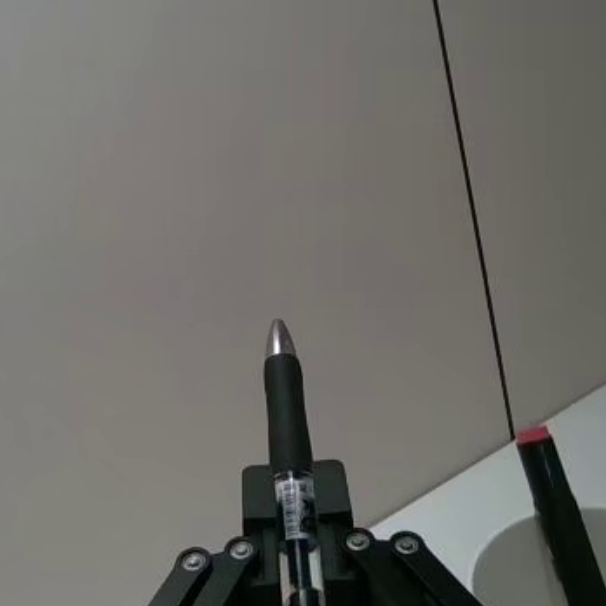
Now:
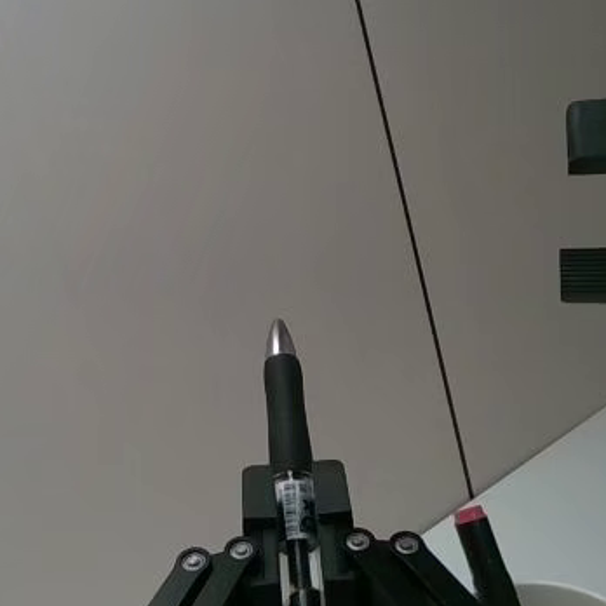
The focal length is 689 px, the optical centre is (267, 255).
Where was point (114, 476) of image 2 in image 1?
[156, 394]
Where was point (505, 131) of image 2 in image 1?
[570, 56]
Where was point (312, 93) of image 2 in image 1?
[368, 6]
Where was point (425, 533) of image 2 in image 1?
[468, 470]
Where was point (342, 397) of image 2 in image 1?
[389, 327]
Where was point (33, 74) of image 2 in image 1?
out of view
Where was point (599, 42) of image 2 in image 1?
out of view
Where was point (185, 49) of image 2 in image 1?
out of view
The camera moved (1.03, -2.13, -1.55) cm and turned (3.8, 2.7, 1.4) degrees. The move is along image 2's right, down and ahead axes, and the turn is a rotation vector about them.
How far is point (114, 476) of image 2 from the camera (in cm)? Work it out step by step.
In image 1: (156, 394)
Lens distortion: small
Corrected for the turn = (156, 394) rotated by (-3.8, -2.7, -1.4) degrees = (124, 447)
Shift in y = 447 - 476 = -29 px
Pixels from centre = 447 - 255 = 192 px
Depth = (focal length * move down - pixels from centre * move ahead) / shift = (689 * (-2.13) - 192 * (-1.55)) / (-29) = (-1467.57 - (-297.6)) / (-29) = -1169.97 / (-29) = 40.3 cm
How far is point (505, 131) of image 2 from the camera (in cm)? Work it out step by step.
In image 1: (570, 56)
Lens distortion: small
Corrected for the turn = (570, 56) rotated by (-3.8, -2.7, -1.4) degrees = (523, 101)
Shift in y = 101 - 131 = -30 px
Pixels from centre = 101 - 255 = -154 px
Depth = (focal length * move down - pixels from centre * move ahead) / shift = (689 * (-2.13) - (-154) * (-1.55)) / (-30) = (-1467.57 - 238.7) / (-30) = -1706.27 / (-30) = 56.9 cm
